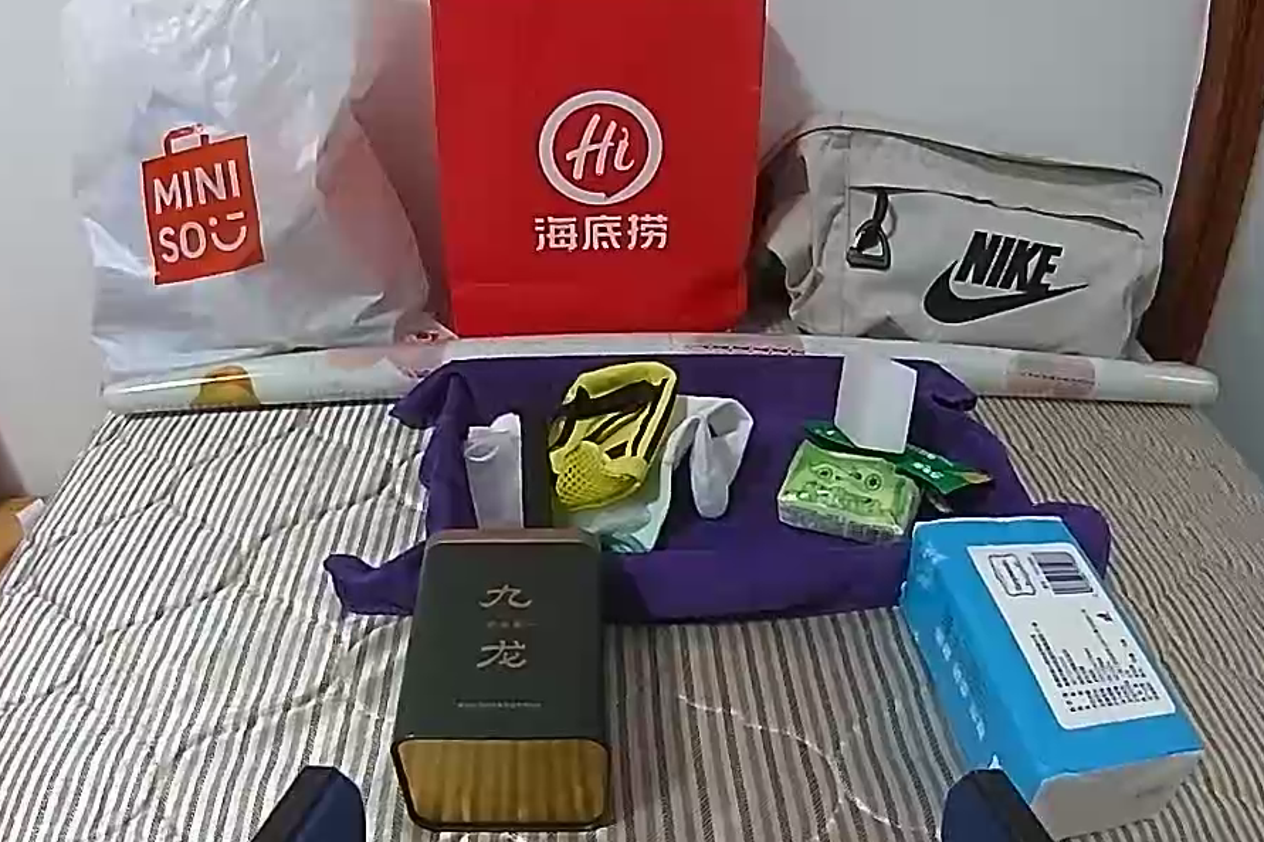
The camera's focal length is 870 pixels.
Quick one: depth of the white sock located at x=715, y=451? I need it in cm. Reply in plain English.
In this image, the depth of the white sock located at x=715, y=451 is roughly 48.6 cm.
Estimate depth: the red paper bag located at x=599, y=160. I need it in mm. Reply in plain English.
The distance from the camera to the red paper bag located at x=599, y=160 is 563 mm.
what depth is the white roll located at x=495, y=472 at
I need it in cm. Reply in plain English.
The distance from the camera to the white roll located at x=495, y=472 is 48.5 cm.
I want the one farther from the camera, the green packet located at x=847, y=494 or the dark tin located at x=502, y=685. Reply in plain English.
Of the green packet located at x=847, y=494 and the dark tin located at x=502, y=685, the one sitting further away is the green packet.
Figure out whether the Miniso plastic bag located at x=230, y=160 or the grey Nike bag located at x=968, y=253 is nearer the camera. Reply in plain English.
Looking at the grey Nike bag located at x=968, y=253 and the Miniso plastic bag located at x=230, y=160, what sits nearer the lens is the Miniso plastic bag.
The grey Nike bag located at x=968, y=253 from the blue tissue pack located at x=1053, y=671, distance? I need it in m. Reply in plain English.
The estimated distance from the blue tissue pack located at x=1053, y=671 to the grey Nike bag located at x=968, y=253 is 0.387 m.
